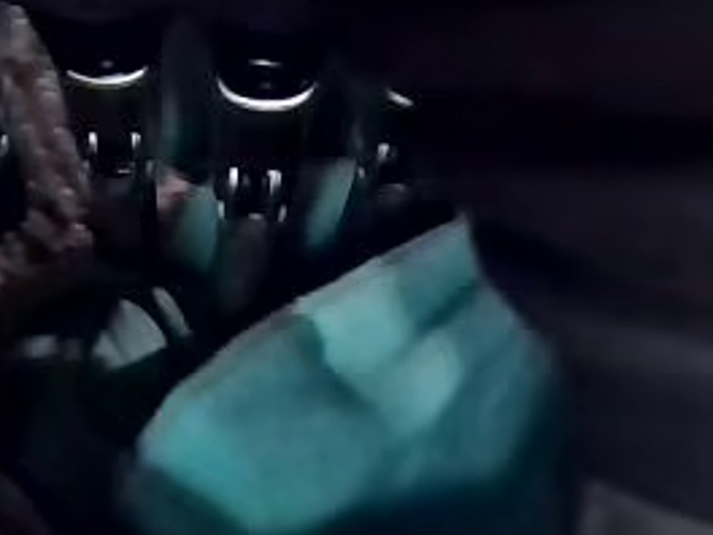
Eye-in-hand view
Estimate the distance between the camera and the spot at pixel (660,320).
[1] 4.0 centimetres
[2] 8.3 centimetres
2
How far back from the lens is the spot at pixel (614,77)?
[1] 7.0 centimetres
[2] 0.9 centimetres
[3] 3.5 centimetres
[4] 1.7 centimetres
1
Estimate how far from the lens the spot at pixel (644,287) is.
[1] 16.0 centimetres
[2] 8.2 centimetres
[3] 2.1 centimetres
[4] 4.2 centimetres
2
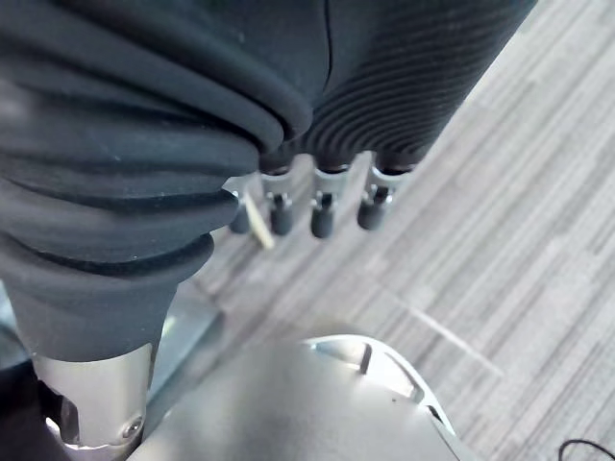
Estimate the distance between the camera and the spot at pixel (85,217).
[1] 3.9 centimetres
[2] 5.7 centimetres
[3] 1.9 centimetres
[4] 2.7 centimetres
2
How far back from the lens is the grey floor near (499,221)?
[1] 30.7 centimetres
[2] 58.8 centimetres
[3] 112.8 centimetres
2
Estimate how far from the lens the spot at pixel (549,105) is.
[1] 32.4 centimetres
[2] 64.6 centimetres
2
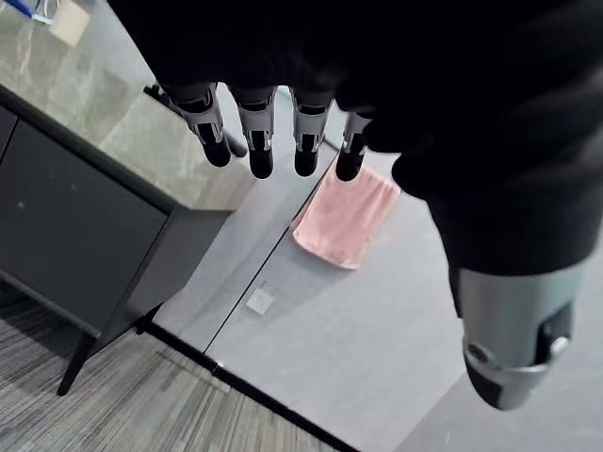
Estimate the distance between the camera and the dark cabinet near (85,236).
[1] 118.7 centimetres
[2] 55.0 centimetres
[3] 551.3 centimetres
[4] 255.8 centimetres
2
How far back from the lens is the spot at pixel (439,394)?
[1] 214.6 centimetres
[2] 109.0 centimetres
2
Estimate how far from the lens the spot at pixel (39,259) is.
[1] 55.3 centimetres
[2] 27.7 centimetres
1
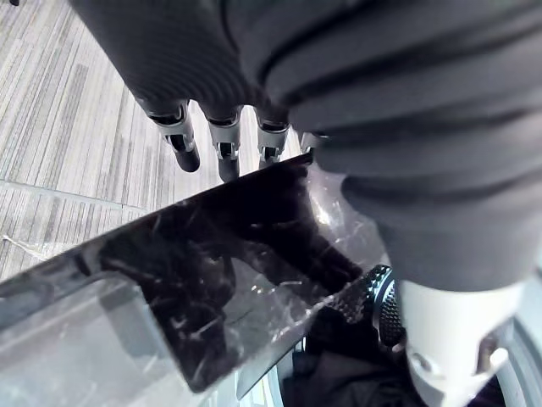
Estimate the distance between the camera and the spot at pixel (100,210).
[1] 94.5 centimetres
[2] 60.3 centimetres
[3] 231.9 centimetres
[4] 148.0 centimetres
2
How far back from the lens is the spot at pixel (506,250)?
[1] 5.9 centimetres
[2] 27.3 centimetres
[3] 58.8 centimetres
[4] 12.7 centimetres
1
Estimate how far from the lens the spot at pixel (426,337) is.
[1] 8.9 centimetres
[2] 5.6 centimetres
1
